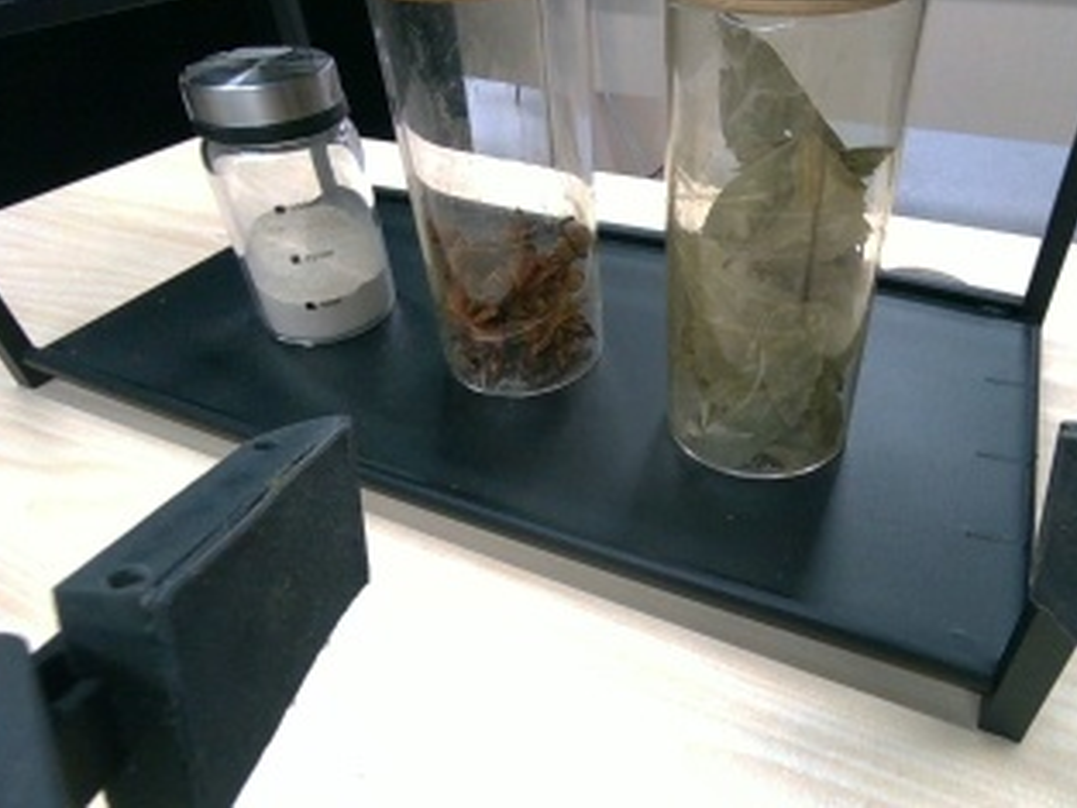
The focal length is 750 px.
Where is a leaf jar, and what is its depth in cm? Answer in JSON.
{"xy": [789, 56], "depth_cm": 17.0}
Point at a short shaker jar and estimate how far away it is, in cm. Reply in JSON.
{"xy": [263, 94], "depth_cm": 25.9}
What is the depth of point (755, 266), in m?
0.203
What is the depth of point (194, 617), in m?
0.062
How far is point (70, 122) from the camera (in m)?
0.978
